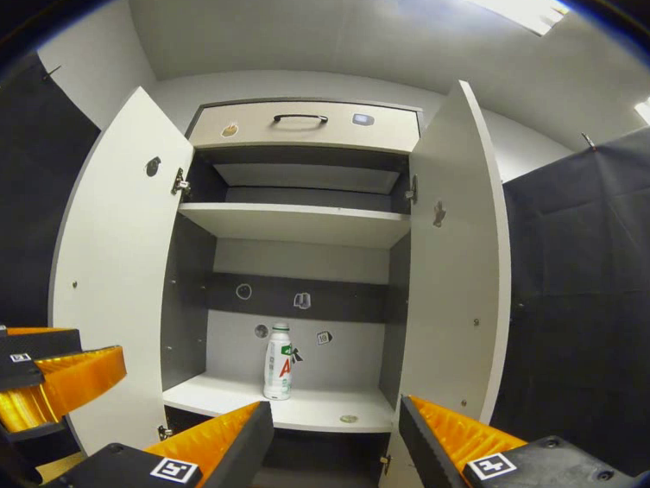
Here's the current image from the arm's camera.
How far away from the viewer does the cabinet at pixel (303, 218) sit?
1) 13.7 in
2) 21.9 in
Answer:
2
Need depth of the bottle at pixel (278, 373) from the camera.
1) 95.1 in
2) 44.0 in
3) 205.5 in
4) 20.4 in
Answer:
4
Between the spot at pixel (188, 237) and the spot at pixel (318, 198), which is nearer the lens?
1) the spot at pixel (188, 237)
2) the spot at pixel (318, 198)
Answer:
1
